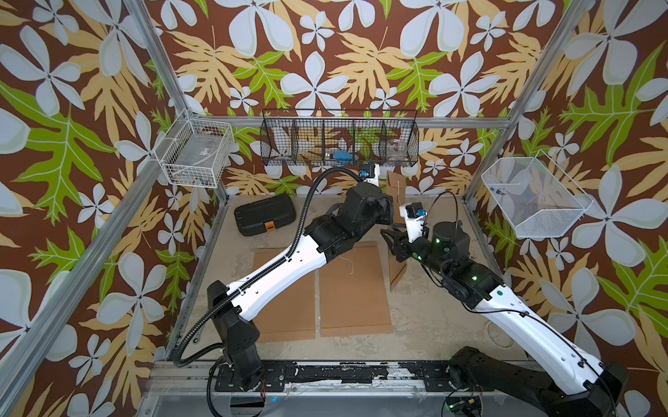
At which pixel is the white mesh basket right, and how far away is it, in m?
(531, 190), 0.868 m
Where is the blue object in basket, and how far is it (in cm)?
(343, 158), 95.3 cm
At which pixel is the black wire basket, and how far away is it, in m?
(329, 138), 0.989 m
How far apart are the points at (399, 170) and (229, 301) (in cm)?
95.3
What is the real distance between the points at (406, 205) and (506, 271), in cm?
68.4
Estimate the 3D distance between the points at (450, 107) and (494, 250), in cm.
61.5
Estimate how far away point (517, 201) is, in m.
0.933
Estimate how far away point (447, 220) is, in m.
1.144
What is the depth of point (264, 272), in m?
0.454
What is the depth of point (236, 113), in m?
0.946
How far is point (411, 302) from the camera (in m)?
0.913
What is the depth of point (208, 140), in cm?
95.8
